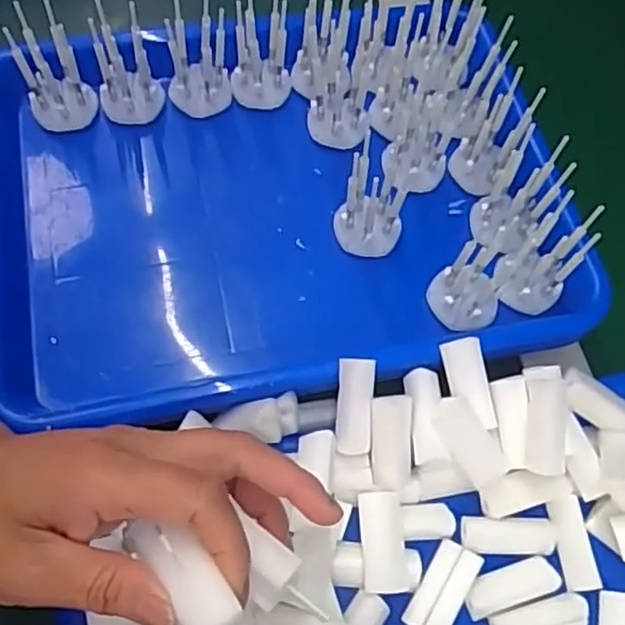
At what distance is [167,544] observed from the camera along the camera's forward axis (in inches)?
9.21

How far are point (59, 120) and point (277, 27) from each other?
0.143 meters

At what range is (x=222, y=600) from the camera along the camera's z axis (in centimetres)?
21.7

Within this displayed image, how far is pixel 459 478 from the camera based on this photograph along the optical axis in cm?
34.7

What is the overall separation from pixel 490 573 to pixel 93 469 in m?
0.214

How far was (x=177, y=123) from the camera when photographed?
1.389 feet

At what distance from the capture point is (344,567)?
325 millimetres

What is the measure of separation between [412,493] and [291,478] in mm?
117

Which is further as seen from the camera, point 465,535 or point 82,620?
point 465,535

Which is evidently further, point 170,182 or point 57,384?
point 170,182

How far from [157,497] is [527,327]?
0.219 metres

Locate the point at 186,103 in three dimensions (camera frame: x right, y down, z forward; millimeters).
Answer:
(-81, -134, 426)

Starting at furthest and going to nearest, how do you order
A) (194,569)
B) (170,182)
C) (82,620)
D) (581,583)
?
(170,182) > (581,583) > (82,620) > (194,569)

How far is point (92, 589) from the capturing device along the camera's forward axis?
22.1cm

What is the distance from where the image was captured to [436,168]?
1.342 ft

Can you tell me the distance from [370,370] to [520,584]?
0.427 ft

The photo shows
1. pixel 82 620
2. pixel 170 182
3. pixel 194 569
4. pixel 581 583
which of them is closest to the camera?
pixel 194 569

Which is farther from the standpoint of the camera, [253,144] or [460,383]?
[253,144]

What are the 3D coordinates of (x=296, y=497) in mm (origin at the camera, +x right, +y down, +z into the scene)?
(-6, 68, 248)

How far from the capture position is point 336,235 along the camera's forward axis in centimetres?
39.2

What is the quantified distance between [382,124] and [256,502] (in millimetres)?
256

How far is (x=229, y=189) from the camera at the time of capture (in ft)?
1.363

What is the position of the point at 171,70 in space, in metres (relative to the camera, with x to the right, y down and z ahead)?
(-0.091, -0.156, 0.429)
